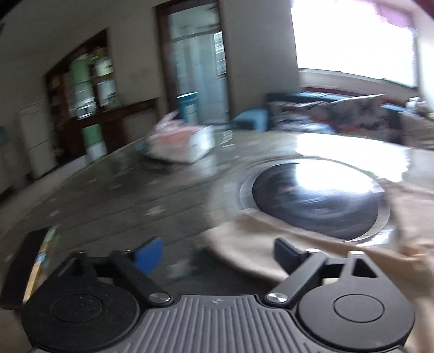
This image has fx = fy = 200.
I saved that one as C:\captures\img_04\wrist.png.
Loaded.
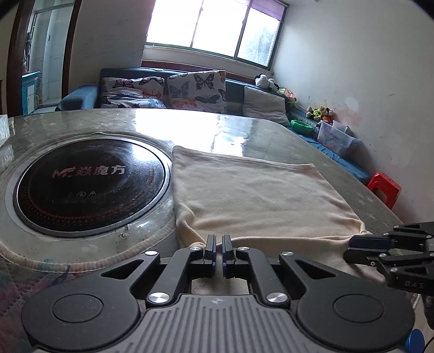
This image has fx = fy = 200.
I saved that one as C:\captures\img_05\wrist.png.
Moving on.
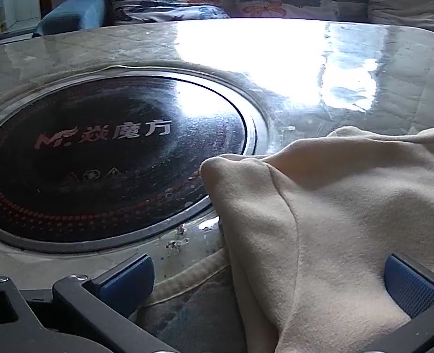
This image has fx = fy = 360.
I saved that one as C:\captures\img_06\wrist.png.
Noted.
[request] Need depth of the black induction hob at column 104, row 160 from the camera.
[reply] 0.24 metres
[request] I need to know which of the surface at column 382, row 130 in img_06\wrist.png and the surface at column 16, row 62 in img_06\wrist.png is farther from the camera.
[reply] The surface at column 16, row 62 in img_06\wrist.png
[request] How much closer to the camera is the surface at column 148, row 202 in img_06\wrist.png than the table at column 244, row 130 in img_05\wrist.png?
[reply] 0.31 metres
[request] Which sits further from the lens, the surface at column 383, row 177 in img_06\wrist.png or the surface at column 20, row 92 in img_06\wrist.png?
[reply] The surface at column 20, row 92 in img_06\wrist.png
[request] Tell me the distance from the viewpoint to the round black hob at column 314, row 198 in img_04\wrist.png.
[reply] 0.27 metres
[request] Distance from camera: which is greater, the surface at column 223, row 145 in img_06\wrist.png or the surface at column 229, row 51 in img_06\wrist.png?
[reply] The surface at column 229, row 51 in img_06\wrist.png
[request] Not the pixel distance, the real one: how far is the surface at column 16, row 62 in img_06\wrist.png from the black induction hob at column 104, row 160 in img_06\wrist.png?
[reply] 0.30 metres
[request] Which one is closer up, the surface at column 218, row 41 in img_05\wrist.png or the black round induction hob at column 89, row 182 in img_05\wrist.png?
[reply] The black round induction hob at column 89, row 182 in img_05\wrist.png
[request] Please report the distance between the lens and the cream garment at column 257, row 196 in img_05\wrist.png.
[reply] 0.27 metres
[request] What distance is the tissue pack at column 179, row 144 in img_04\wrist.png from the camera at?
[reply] 0.41 metres
